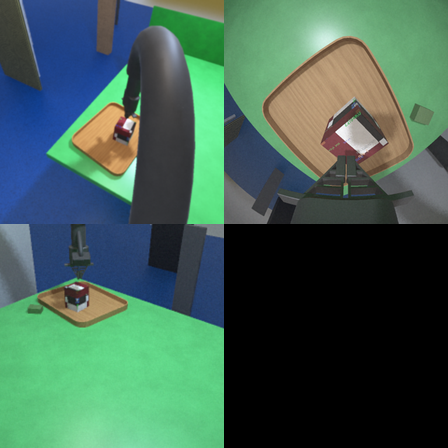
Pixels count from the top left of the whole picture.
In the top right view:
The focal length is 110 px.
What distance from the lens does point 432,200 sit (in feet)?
0.783

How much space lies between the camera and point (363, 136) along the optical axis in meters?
0.127

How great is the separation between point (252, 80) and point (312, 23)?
17.7cm

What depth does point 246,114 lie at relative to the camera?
0.772 feet

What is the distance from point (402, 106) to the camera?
0.194 metres

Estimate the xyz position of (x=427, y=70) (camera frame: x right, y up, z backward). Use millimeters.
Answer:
(182, 84, -163)

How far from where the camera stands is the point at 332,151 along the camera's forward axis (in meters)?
0.138

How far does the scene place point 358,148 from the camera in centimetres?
13.4

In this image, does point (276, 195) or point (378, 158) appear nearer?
point (378, 158)

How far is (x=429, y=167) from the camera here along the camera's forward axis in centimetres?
37.3

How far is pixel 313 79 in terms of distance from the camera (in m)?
0.191

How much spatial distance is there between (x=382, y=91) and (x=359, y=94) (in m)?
0.044

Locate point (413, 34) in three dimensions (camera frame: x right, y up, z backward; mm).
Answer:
(146, 150, -143)

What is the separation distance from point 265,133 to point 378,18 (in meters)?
0.351

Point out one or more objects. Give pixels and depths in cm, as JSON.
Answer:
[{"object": "box", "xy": [353, 133], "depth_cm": 12.7}, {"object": "tray", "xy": [326, 95], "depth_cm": 19.8}, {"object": "block", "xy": [421, 114], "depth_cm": 17.5}]

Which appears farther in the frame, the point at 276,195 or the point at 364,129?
the point at 276,195

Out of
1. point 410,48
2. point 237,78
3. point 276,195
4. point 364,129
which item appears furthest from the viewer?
point 276,195

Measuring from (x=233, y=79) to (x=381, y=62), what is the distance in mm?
356
